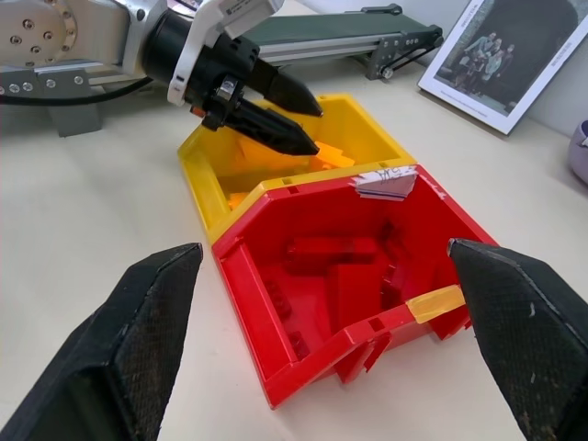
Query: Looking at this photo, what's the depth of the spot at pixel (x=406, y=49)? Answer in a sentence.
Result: The camera is 59.6 centimetres from the spot at pixel (x=406, y=49).
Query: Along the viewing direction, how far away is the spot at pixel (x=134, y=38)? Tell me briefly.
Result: 24.8 centimetres from the camera.
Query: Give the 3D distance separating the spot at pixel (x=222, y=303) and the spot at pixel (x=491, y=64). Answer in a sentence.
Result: It comes to 53.0 centimetres.
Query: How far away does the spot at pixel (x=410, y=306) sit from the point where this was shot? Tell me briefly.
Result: About 19.8 centimetres from the camera.
